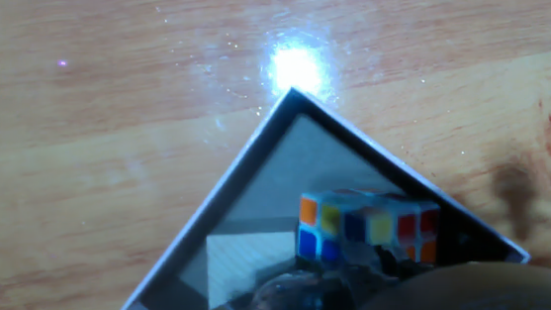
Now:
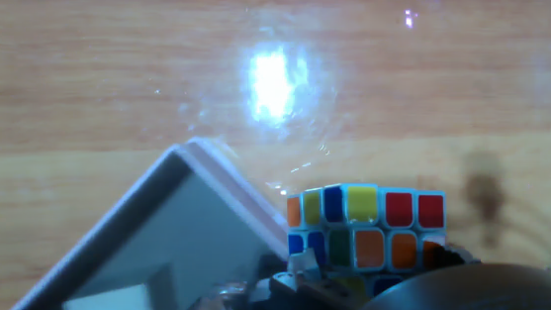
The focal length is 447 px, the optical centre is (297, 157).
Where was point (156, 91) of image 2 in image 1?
[235, 46]
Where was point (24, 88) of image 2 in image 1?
[95, 64]
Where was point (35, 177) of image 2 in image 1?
[122, 157]
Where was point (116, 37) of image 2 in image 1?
out of view
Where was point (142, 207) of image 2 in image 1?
[242, 171]
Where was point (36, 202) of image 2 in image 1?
[127, 183]
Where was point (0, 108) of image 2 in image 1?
[74, 89]
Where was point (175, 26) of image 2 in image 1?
out of view
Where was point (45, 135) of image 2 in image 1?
[126, 110]
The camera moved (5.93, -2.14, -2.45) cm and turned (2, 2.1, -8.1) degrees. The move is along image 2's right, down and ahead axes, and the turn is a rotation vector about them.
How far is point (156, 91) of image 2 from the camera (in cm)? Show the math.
In image 1: (235, 46)
Lens distortion: small
With the camera's turn undone = (235, 46) rotated by (-2, -2.1, 8.1) degrees = (234, 53)
Disparity in x = 234 − 156 = 78 px
Pixels from centre = 234 − 297 = -63 px
Depth = (focal length × move right − pixels from centre × move ahead) / disparity = (447 × 5.93 − (-63) × (-2.45)) / 78 = (2650.71 − 154.35) / 78 = 2496.36 / 78 = 32.0 cm
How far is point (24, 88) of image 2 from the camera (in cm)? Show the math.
In image 1: (95, 64)
Lens distortion: small
With the camera's turn undone = (95, 64) rotated by (-2, -2.1, 8.1) degrees = (91, 50)
Disparity in x = 91 − 24 = 67 px
Pixels from centre = 91 − 297 = -206 px
Depth = (focal length × move right − pixels from centre × move ahead) / disparity = (447 × 5.93 − (-206) × (-2.45)) / 67 = (2650.71 − 504.7) / 67 = 2146.01 / 67 = 32.0 cm
